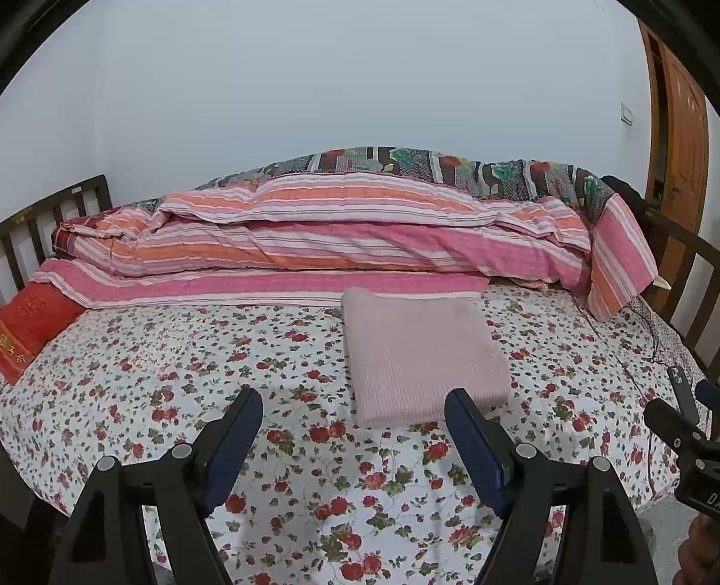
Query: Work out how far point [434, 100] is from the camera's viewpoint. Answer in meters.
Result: Looks like 0.670 meters.
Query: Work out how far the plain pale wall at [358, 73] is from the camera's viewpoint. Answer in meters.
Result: Looks like 0.654 meters.
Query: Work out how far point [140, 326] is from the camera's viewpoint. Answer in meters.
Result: Looks like 0.467 meters.
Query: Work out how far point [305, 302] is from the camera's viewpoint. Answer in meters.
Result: Looks like 0.562 meters.
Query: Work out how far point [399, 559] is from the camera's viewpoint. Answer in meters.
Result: Looks like 0.188 meters.
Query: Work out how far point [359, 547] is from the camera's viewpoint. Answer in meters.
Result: Looks like 0.199 meters.
